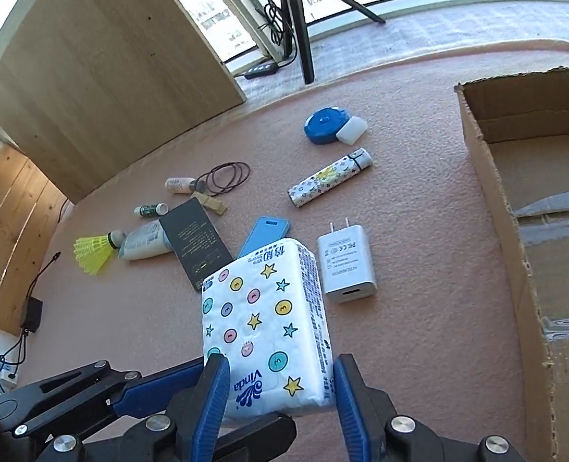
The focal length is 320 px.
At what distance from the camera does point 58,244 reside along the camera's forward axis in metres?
0.639

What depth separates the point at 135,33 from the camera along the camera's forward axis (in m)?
0.396

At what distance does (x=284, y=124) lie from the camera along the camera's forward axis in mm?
384

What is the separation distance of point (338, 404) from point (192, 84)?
0.502 metres

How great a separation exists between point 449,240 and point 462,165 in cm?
7.4

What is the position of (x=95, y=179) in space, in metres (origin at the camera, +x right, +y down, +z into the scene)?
(-0.427, -0.131, 0.641)

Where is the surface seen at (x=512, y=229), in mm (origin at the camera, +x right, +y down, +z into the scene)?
(113, -5, 131)

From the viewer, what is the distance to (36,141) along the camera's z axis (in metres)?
0.566

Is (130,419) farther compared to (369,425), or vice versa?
(130,419)

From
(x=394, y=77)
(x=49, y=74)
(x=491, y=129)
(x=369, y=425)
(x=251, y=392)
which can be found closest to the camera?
(x=369, y=425)

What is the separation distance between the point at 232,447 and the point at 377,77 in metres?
0.393

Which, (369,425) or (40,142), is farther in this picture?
(40,142)

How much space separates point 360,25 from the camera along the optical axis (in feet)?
1.524

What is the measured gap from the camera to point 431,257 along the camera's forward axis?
0.209m

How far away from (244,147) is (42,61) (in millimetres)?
462

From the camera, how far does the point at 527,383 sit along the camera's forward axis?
0.126 m

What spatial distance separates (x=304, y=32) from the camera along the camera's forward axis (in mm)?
383

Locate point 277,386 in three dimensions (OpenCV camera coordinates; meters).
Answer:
(-0.002, 0.053, 0.101)

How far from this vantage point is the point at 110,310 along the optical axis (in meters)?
0.371

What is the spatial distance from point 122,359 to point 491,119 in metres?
0.433

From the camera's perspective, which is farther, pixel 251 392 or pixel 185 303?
pixel 185 303

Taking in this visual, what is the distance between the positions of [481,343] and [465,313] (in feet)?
0.074

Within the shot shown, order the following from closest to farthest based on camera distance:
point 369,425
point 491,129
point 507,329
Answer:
point 369,425 → point 507,329 → point 491,129
